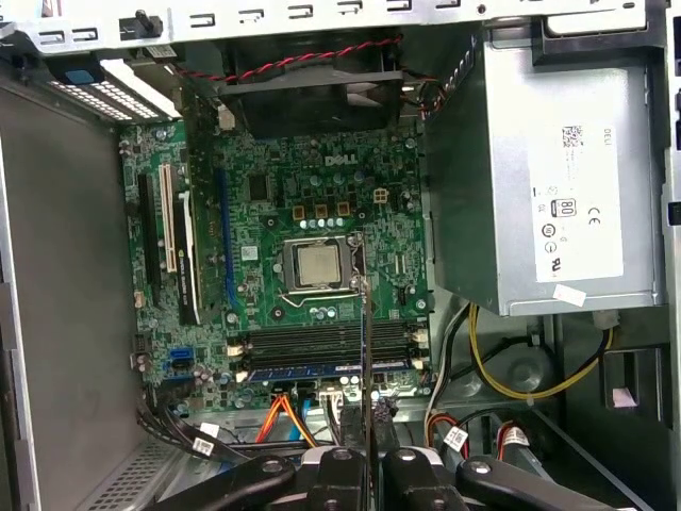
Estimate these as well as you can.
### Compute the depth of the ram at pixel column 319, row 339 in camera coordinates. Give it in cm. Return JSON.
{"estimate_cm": 34.6}

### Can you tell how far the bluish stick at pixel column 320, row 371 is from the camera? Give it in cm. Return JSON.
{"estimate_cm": 33.5}

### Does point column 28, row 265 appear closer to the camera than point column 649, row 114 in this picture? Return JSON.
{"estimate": false}

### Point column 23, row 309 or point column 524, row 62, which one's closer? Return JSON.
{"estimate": "point column 524, row 62"}

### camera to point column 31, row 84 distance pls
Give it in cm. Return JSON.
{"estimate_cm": 25.0}

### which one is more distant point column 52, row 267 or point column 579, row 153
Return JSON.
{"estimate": "point column 52, row 267"}

